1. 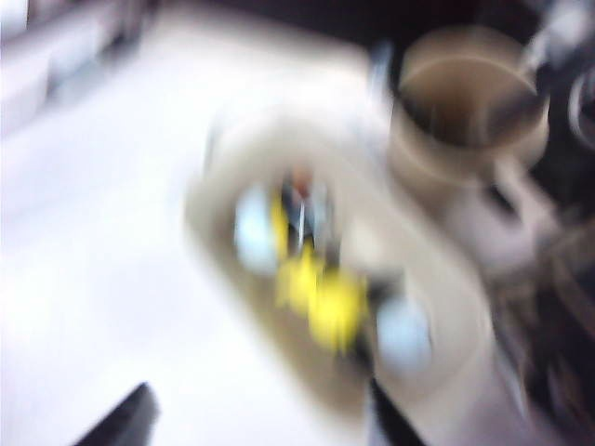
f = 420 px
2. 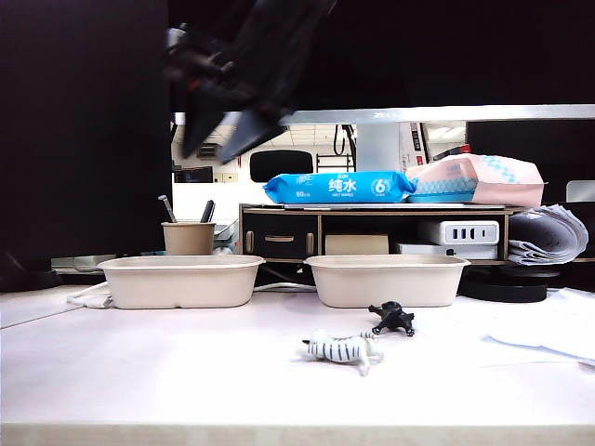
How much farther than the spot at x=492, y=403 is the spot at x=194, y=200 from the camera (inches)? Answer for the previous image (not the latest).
1.5 in

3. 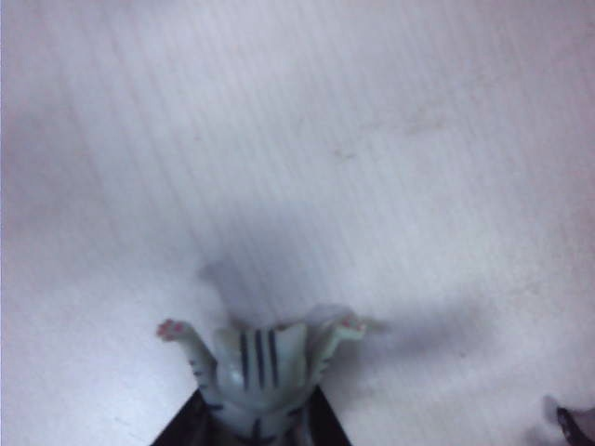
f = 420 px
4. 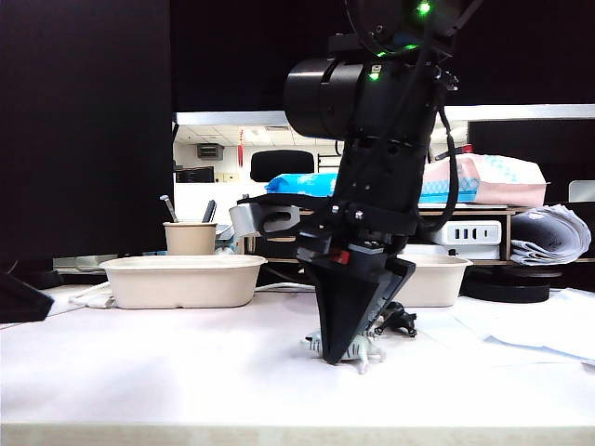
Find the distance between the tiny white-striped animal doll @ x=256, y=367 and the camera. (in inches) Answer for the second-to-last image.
3.4 in

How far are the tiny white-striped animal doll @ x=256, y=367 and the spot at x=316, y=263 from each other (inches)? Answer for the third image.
1.0 in

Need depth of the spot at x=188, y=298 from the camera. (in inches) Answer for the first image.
10.6 in

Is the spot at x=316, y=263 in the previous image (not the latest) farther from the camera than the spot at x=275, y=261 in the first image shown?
no

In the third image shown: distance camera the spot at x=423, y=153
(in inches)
3.6 in

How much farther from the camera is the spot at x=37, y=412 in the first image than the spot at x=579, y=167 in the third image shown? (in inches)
6.2 in

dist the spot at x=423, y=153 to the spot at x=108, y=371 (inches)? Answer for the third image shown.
3.6 in

